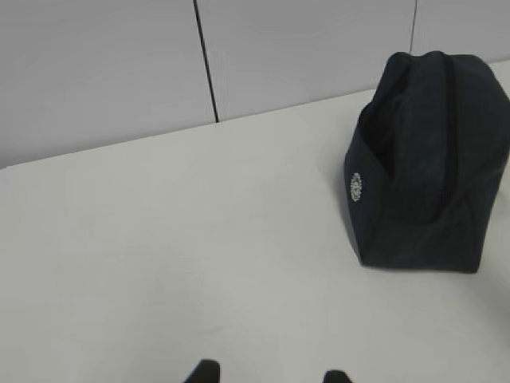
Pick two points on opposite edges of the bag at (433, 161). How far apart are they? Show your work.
Actual span ≈ 15.6 cm
Edge pixels: (348, 153), (503, 169)
Apparent span = √((503 - 348)² + (169 - 153)²) = 156 px
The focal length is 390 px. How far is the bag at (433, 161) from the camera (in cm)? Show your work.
Depth = focal length × actual span / apparent span = 390 × 15.6 / 156 = 39.0 cm
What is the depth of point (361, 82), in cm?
72.4
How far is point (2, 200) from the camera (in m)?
0.578
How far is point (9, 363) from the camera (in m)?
0.381
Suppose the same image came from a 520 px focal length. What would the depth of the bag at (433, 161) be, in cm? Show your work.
Depth = focal length × actual span / apparent span = 520 × 15.6 / 156 = 52.0 cm
